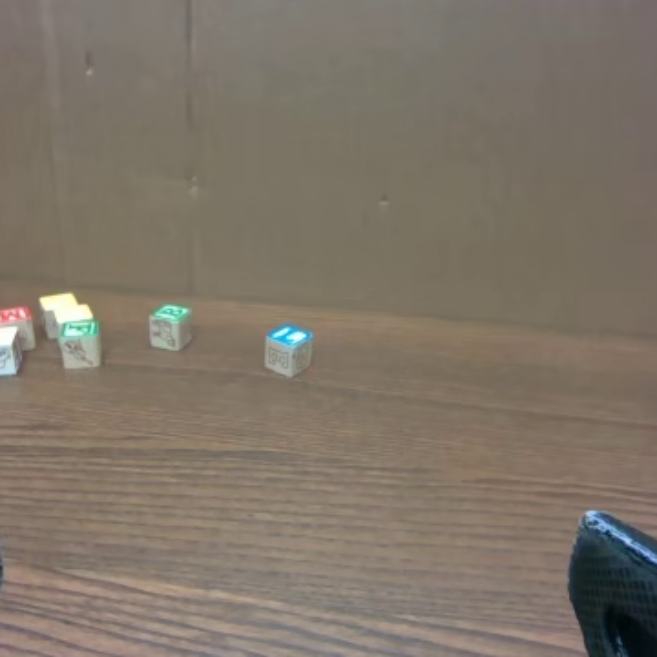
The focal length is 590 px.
Input: To crop this photo so the green block located at (174,312) is cut out but the cube located at (289,340) stays in, which side should be trimmed: right or left?
Output: left
Input: Printed on a clear overhead transparency and flipped over, which side of the green block located at (174,312) would the cube located at (289,340) show up on, right or left?
Output: left
